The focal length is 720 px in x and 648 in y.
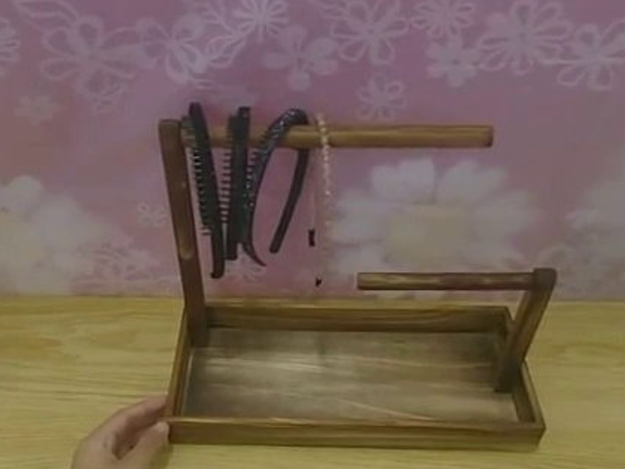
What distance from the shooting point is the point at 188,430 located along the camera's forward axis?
0.560 meters

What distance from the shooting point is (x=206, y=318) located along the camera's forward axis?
64.6 centimetres

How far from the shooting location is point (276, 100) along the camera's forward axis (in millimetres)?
563

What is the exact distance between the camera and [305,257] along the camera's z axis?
2.231 feet

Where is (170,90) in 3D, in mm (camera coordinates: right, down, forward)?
(-109, -122, 563)

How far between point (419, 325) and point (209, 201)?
0.240m

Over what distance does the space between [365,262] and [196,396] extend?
0.701ft

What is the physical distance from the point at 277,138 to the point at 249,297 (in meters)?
0.253

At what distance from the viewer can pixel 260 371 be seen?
0.631 meters

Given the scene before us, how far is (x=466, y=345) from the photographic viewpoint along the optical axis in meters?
0.654

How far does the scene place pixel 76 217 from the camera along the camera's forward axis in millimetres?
650

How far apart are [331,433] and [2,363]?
12.48 inches

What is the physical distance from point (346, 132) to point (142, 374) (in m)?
0.306

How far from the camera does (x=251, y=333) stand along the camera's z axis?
26.13 inches

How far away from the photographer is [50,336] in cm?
67.5

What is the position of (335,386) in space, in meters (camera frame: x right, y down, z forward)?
(0.021, 0.148, 0.620)

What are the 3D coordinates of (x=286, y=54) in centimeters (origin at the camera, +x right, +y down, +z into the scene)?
(-2.0, -14.2, 53.8)
